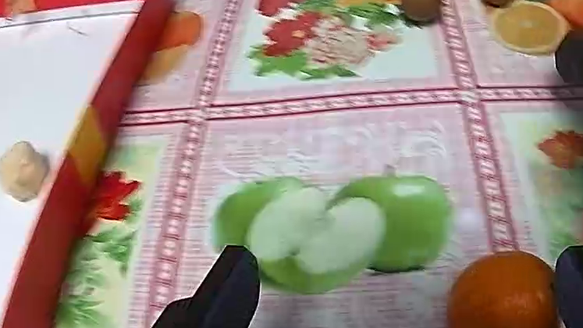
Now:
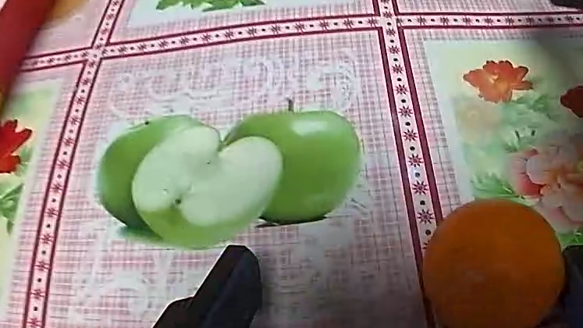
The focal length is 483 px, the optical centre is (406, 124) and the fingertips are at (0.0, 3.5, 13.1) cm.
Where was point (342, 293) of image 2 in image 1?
out of view
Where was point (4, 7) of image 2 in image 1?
[111, 66]
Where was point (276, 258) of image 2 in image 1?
[384, 302]
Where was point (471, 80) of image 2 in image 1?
[544, 149]
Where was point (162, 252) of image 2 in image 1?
[282, 297]
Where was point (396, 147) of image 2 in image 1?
[483, 207]
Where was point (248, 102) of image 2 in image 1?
[351, 167]
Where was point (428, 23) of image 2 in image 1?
[504, 96]
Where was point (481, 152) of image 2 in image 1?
[553, 212]
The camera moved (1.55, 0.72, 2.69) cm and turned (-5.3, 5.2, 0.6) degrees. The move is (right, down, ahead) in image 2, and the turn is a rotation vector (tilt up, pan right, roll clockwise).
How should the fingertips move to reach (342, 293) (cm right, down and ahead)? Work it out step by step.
In image 1: out of view, so can't triangulate
Depth by eye ≈ 12.2 cm
Right of the camera ≈ -1.7 cm
Down from the camera ≈ 4.5 cm
From the fingertips = (right, down, depth) - fingertips = (-1.7, 4.5, 12.2) - (0.0, 3.5, 13.1) = (-1.7, 1.0, -0.9) cm
Between the fingers? yes
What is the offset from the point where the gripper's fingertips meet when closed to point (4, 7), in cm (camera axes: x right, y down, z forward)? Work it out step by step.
In image 1: (111, 66)
Lens distortion: too large to triangulate
Depth by eye ≈ 14.0 cm
Right of the camera ≈ -16.3 cm
Down from the camera ≈ -4.7 cm
From the fingertips = (right, down, depth) - fingertips = (-16.3, -4.7, 14.0) - (0.0, 3.5, 13.1) = (-16.3, -8.2, 0.9) cm
Between the fingers? no
